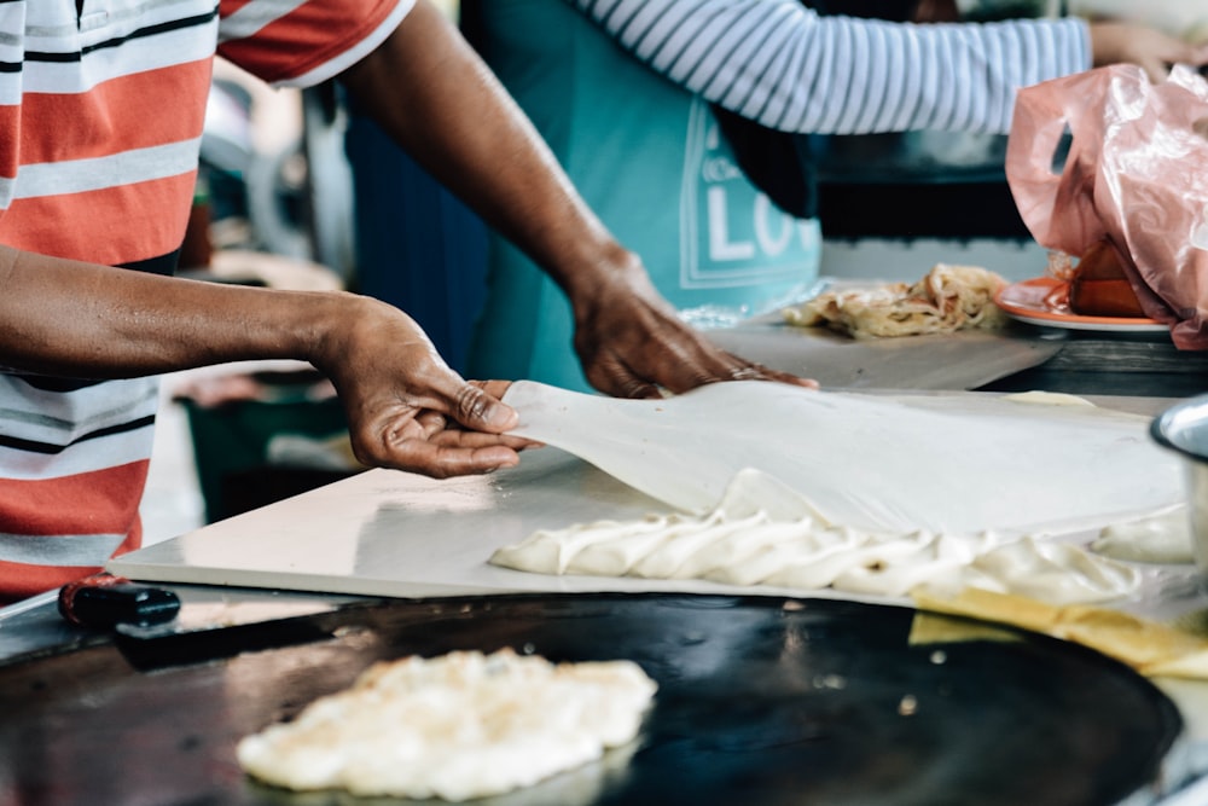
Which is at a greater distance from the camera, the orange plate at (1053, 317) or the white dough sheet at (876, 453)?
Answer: the orange plate
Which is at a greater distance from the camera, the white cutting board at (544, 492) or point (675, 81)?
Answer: point (675, 81)
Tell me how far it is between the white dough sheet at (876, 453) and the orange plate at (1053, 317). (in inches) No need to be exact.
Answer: approximately 18 in
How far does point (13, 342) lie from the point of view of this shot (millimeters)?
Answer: approximately 1247 mm
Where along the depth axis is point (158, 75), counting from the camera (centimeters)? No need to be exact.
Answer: approximately 146 cm
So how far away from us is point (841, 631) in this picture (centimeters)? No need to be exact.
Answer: approximately 108 cm
